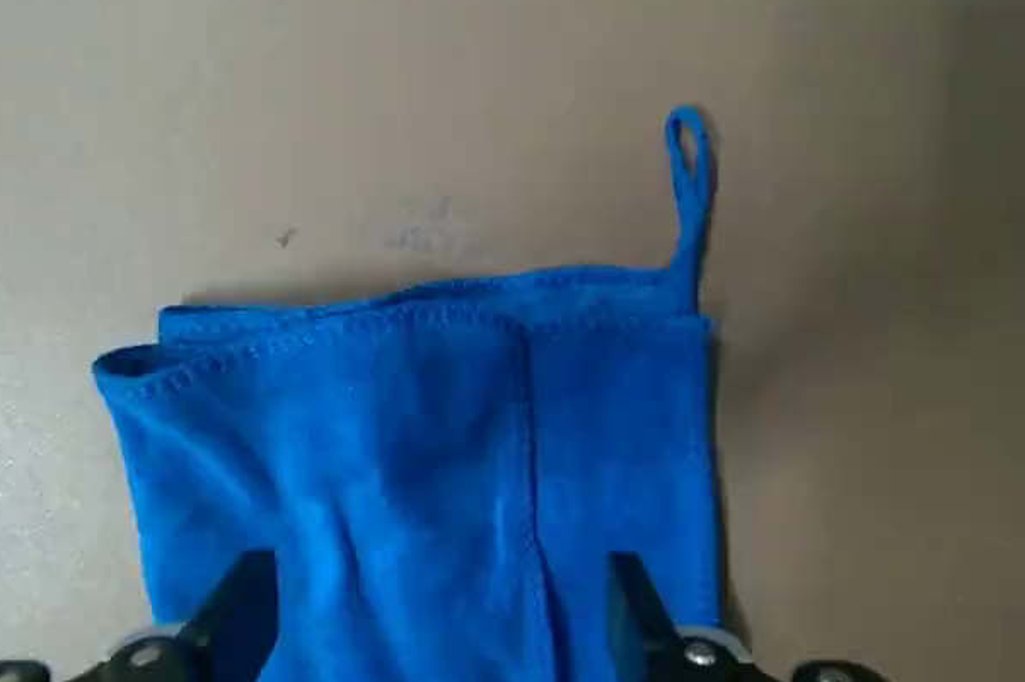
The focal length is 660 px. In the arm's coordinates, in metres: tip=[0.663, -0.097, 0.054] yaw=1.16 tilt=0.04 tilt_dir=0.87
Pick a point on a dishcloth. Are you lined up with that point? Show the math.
Dishcloth: at (428, 502)
Where the gripper would land: (447, 510)
Gap right in the image ≈ -0.005 m
Gap up in the image ≈ 0.003 m
Image right, in the arm's axes = (cos(yaw), sin(yaw)) = (cos(1.16), sin(1.16)) = (0.399, 0.917)
Image up, in the arm's axes = (-sin(yaw), cos(yaw)) = (-0.917, 0.399)
Move = gap right * image right + gap up * image up = -0.005 * (0.399, 0.917) + 0.003 * (-0.917, 0.399) = (-0.005, -0.003) m
New position = tip + move = (0.663, -0.097) + (-0.005, -0.003) = (0.658, -0.100) m
Distance to move = sqrt((-0.005)^2 + (-0.003)^2) = 0.006 m
Lined up (within 0.02 m)? 0.006 < 0.02, so yes
